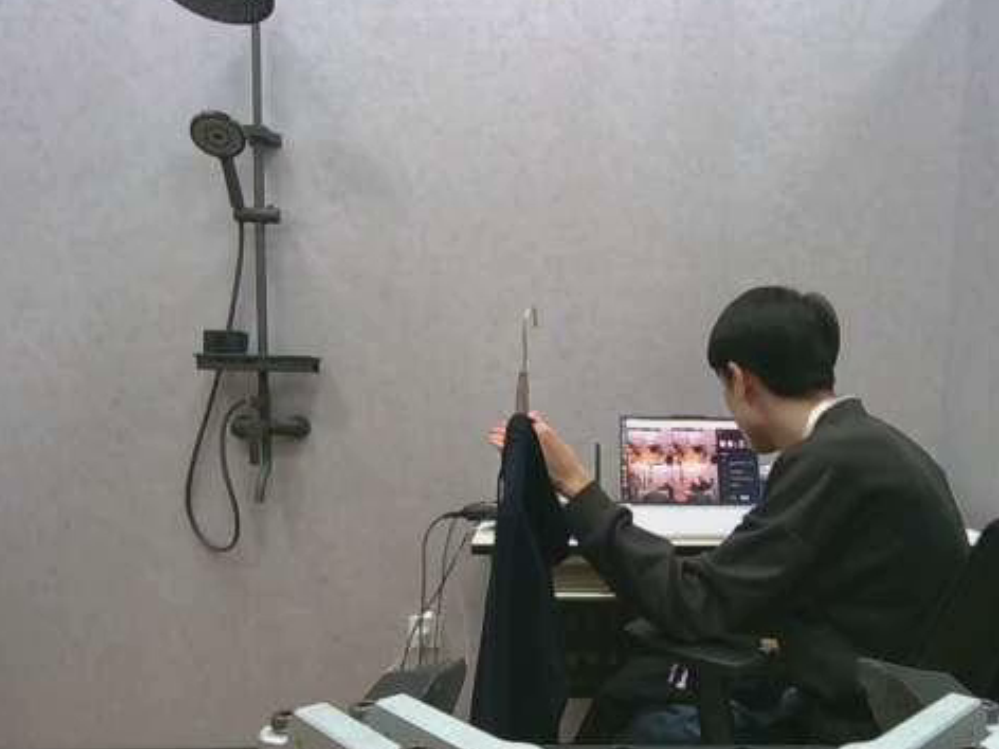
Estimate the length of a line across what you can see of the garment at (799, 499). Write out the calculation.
True size ≈ 40.4 cm
Edges: (696, 637), (865, 412)
Size in pixels = √((865 − 696)² + (637 − 412)²) = 281 px
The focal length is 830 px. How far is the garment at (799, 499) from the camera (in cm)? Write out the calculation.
Distance = focal length × true size ÷ size in pixels = 830 × 40.4 ÷ 281 = 119.3 cm
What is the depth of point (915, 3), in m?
2.148
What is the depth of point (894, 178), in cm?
220.1
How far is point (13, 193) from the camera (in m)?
2.034
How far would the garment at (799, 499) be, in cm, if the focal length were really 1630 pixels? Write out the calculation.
Distance = focal length × true size ÷ size in pixels = 1630 × 40.4 ÷ 281 = 234.3 cm
